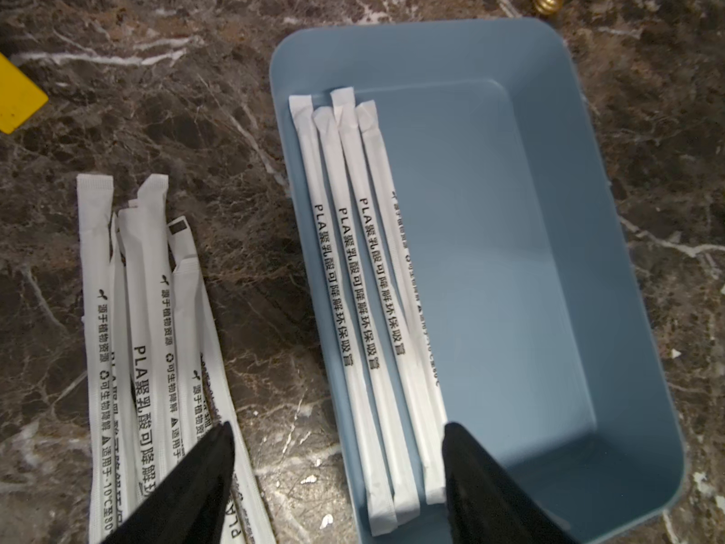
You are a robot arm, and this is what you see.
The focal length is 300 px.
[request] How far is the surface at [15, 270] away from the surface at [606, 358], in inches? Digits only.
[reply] 13.7
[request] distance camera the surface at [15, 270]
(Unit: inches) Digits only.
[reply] 5.5
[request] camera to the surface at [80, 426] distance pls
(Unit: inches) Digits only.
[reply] 5.6
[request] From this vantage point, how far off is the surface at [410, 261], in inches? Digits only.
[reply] 7.4
